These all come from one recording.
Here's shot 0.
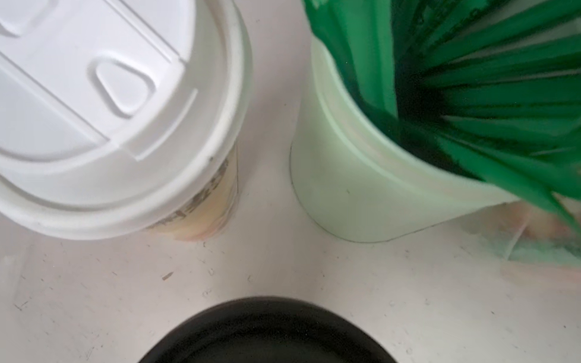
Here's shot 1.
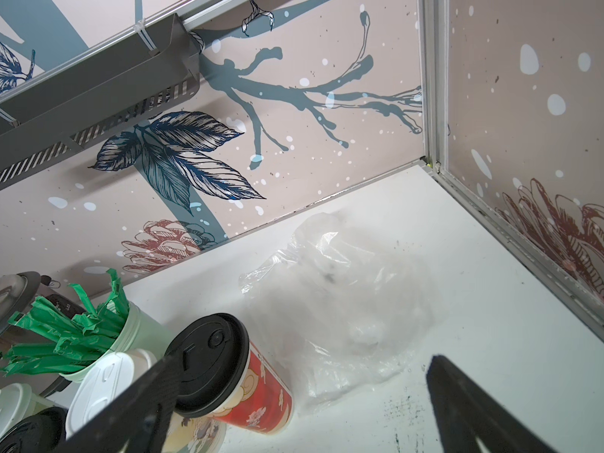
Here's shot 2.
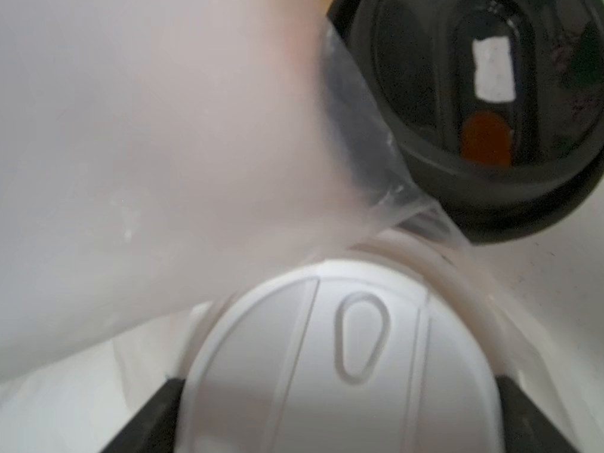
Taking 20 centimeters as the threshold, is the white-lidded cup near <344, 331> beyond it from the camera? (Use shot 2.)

no

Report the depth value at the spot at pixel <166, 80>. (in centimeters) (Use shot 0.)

about 9.8 centimeters

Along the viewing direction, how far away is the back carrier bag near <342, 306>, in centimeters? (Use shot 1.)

about 43.1 centimeters

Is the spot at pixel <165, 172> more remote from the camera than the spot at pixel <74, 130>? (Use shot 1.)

yes

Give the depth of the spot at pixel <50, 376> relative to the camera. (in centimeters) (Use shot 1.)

about 48.6 centimeters

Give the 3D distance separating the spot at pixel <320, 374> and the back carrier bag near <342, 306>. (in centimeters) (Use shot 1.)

about 10.5 centimeters

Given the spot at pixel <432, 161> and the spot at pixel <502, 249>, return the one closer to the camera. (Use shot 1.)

the spot at pixel <502, 249>

